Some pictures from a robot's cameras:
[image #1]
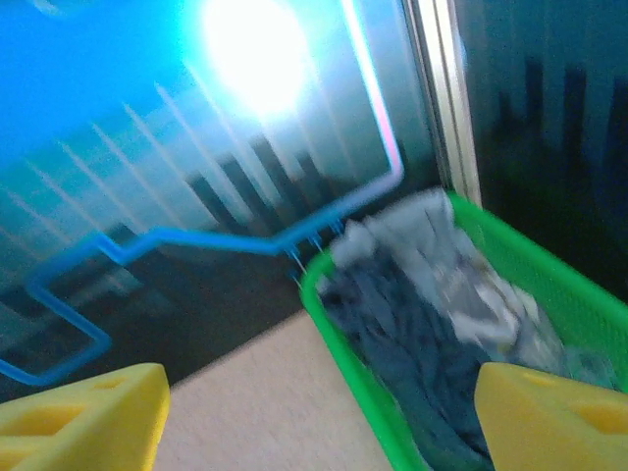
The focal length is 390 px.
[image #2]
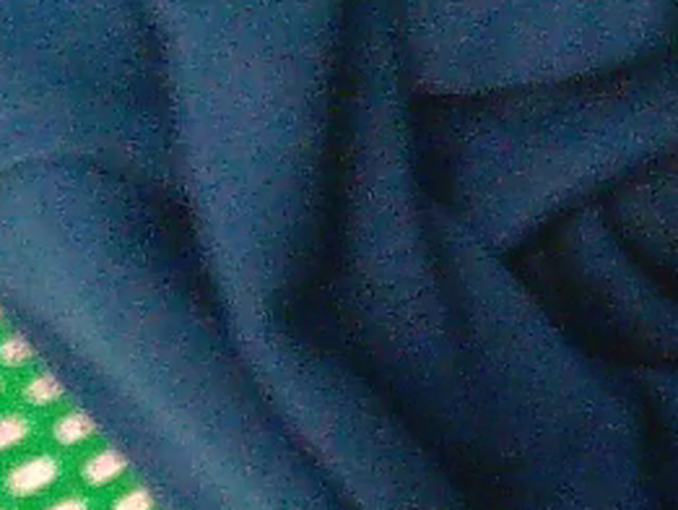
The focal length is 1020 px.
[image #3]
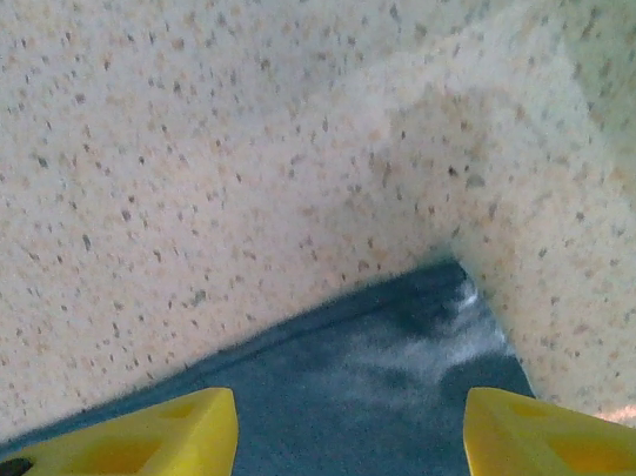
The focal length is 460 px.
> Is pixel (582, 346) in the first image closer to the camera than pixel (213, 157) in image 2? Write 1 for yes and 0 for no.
0
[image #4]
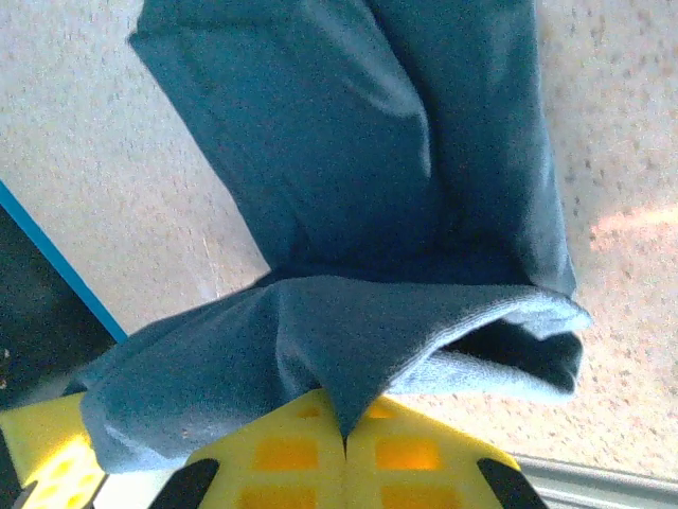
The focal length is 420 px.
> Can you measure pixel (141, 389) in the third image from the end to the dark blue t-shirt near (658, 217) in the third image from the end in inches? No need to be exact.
2 in
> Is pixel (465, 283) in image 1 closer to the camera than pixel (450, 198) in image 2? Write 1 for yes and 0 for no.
0
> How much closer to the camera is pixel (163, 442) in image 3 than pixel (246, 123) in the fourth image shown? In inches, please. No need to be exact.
8 in
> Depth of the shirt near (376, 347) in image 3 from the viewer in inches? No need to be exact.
6 in
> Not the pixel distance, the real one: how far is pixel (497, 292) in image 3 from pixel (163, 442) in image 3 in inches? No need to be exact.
4 in
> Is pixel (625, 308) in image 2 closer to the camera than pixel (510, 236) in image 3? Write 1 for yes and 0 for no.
1
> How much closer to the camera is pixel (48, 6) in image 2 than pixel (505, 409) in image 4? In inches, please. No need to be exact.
8 in
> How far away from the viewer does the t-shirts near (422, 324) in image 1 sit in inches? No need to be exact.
18 in
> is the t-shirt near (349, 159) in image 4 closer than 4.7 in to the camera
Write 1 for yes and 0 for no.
0
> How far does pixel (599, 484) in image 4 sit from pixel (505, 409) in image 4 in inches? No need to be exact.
4 in
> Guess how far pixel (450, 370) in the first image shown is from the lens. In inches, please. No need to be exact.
16 in
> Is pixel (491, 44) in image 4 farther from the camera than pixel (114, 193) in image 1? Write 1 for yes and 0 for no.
0
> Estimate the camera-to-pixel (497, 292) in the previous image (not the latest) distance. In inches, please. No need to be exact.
5 in
